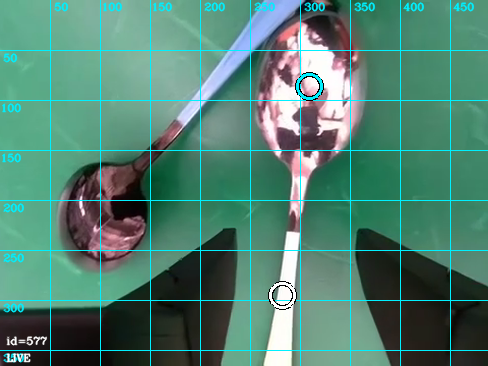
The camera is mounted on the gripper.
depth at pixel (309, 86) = 97 mm
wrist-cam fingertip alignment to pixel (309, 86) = 3 mm to the right; 50 mm up
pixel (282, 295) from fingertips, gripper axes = 4 mm to the left; 24 mm down; 4 mm forward
